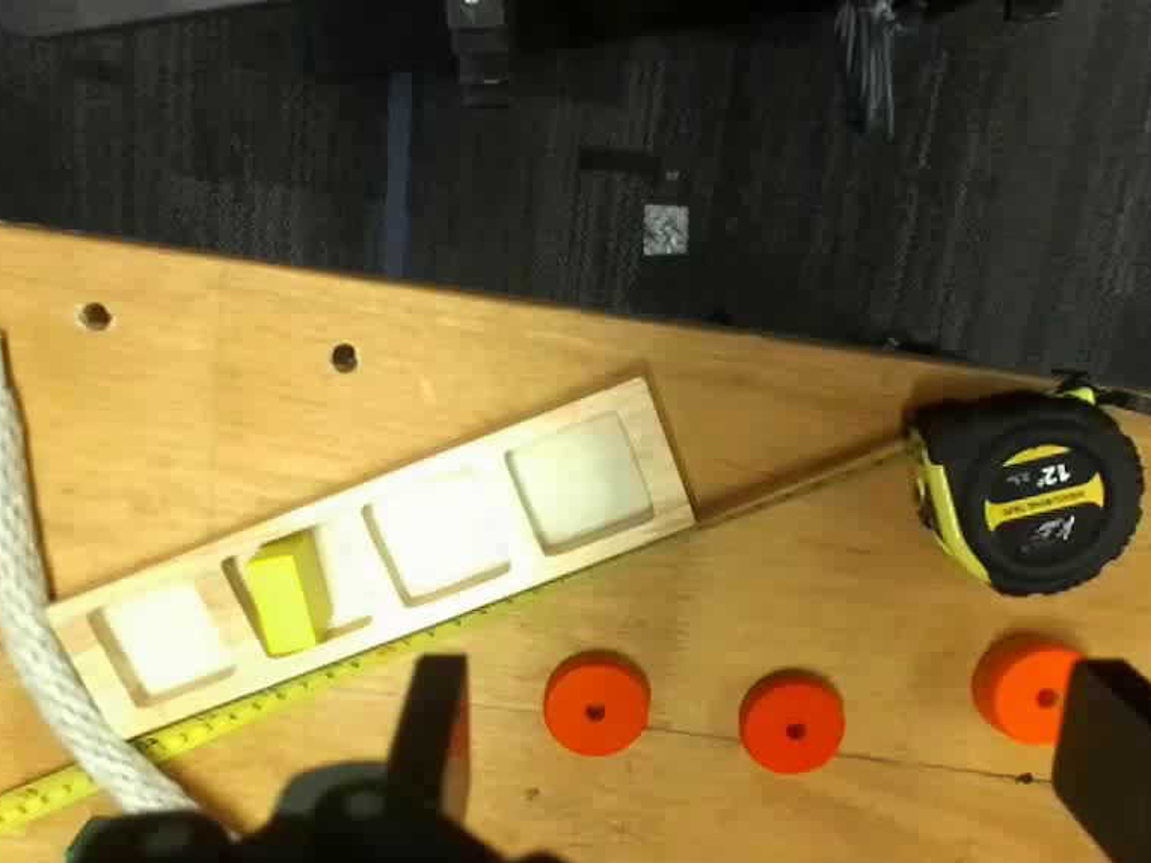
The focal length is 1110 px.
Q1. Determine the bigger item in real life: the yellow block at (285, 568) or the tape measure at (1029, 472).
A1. The tape measure.

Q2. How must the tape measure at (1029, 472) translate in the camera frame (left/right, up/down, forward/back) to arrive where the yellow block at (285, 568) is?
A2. Left by 0.228 m; down by 0.029 m; forward by 0.012 m.

